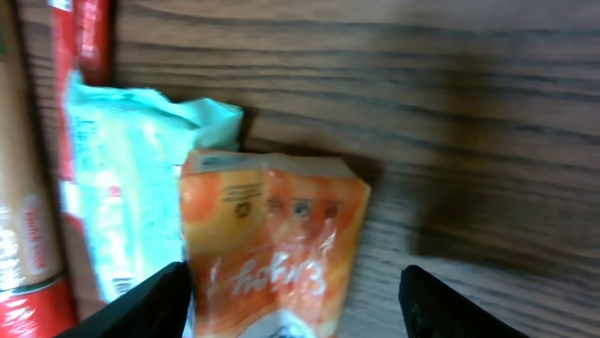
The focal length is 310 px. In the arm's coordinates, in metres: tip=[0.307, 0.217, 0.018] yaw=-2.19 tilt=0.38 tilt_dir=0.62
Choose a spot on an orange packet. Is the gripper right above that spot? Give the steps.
Orange packet: at (274, 206)
Going straight down, the gripper lands at: (296, 279)
Error right in the picture ≈ -0.006 m
Error up in the picture ≈ 0.026 m
Picture right, in the arm's axes = (cos(yaw), sin(yaw)) = (cos(-2.19), sin(-2.19)) = (-0.580, -0.814)
Picture up, in the arm's axes = (-sin(yaw), cos(yaw)) = (0.814, -0.580)
Move = error right × picture right + error up × picture up = -0.006 × (-0.580, -0.814) + 0.026 × (0.814, -0.580) = (0.025, -0.010) m
Goal = tip + move = (0.307, 0.217) + (0.025, -0.010) = (0.332, 0.207) m
Distance to move = √(0.025² + (-0.010)²) = 0.027 m
Lined up (within 0.02 m)? 0.027 ≥ 0.02, so no
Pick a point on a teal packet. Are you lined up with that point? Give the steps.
Teal packet: at (136, 131)
Going straight down, the gripper lands at: (296, 279)
Error right in the picture ≈ -0.060 m
Error up in the picture ≈ 0.042 m
Picture right, in the arm's axes = (cos(yaw), sin(yaw)) = (cos(-2.19), sin(-2.19)) = (-0.580, -0.814)
Picture up, in the arm's axes = (-sin(yaw), cos(yaw)) = (0.814, -0.580)
Move = error right × picture right + error up × picture up = -0.060 × (-0.580, -0.814) + 0.042 × (0.814, -0.580) = (0.069, 0.024) m
Goal = tip + move = (0.307, 0.217) + (0.069, 0.024) = (0.376, 0.241) m
Distance to move = √(0.069² + 0.024²) = 0.073 m
Lined up (within 0.02 m)? 0.073 ≥ 0.02, so no
